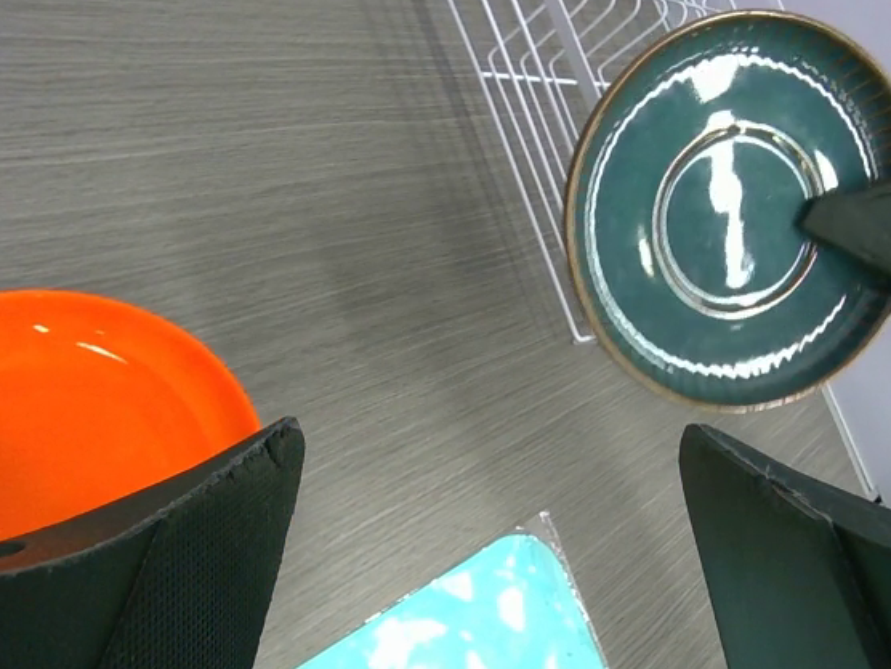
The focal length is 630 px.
### Gripper pointing at the dish rack near 568,24 with under 2.3cm of offset from its axis?
(1) Yes
(2) No
2

### How far must the end effector move forward until its tips are level with the dish rack near 568,24?
(1) 27.9cm
(2) 77.9cm
(3) 130.2cm
(4) 46.6cm
1

### Figure out the distance from the fingertips to the green plate near 753,113.
(1) 15.3cm
(2) 33.7cm
(3) 22.7cm
(4) 49.9cm
1

### How far should the hand move laterally to line up with the orange plate near 112,401?
(1) 15.5cm left
(2) 15.5cm right
1

